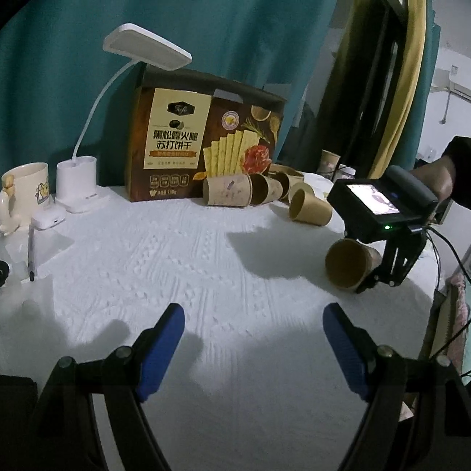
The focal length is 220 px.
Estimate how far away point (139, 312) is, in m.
0.189
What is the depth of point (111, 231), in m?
0.278
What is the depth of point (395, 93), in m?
0.800
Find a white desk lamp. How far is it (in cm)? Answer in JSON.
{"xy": [79, 193], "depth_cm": 29.7}
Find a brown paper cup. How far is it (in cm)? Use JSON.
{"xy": [306, 208], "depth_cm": 43.7}
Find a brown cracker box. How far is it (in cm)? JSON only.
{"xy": [190, 134], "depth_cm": 36.1}
